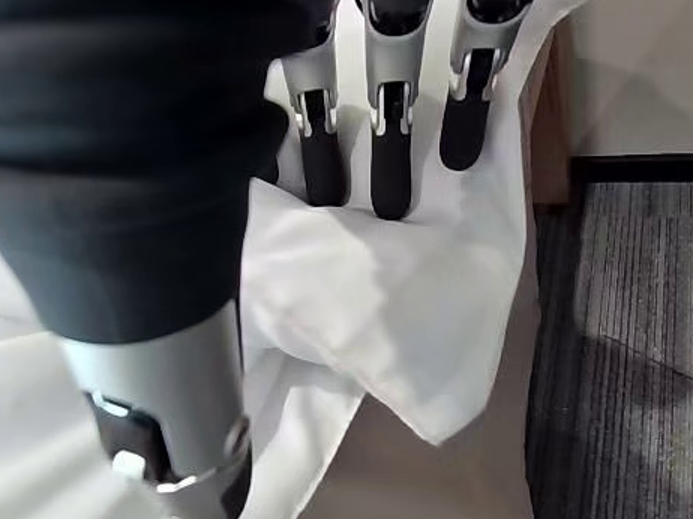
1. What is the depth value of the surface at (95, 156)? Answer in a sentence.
Along the camera's viewing axis, the surface at (95, 156) is 6.6 centimeters out.
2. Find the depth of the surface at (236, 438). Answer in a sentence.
The surface at (236, 438) appears at a camera distance of 11.5 centimeters.
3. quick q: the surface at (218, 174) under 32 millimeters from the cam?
no
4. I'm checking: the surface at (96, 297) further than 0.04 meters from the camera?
yes
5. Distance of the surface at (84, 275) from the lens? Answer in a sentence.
From the lens, the surface at (84, 275) is about 7.8 centimeters away.
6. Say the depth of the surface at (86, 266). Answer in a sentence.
Measured from the camera, the surface at (86, 266) is 7.7 centimeters away.
